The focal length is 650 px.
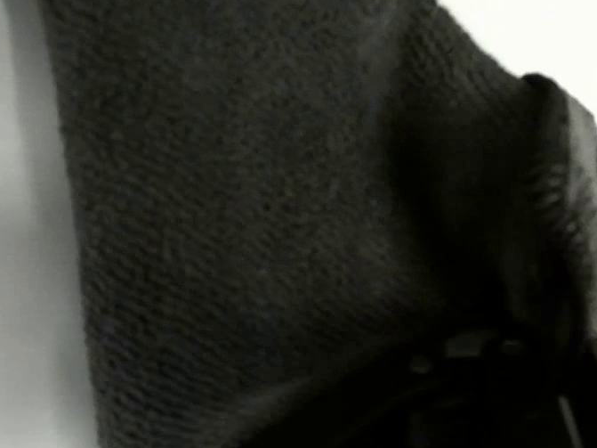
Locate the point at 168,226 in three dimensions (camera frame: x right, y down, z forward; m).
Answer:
(-0.025, 0.001, 0.135)

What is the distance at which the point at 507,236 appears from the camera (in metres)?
0.137

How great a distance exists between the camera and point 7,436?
0.142 meters

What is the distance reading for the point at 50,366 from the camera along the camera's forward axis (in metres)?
0.144

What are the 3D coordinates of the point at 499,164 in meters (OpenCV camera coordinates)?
(0.043, -0.013, 0.137)

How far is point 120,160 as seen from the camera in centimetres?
13.3

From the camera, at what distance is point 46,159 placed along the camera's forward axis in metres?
0.143

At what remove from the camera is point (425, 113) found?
145 millimetres

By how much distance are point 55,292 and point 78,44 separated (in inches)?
1.98

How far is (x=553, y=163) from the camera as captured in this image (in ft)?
0.412

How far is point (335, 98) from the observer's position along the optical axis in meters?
0.147

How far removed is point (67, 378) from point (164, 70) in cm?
6.7

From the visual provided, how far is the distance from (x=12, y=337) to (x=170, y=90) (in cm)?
5.9

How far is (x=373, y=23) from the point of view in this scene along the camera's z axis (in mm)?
146

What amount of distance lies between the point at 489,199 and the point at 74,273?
0.090m

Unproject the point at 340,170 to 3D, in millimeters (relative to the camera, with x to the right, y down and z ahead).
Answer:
(10, -12, 147)

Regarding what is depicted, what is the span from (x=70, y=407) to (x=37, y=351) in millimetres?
14

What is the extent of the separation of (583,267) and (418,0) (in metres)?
0.069
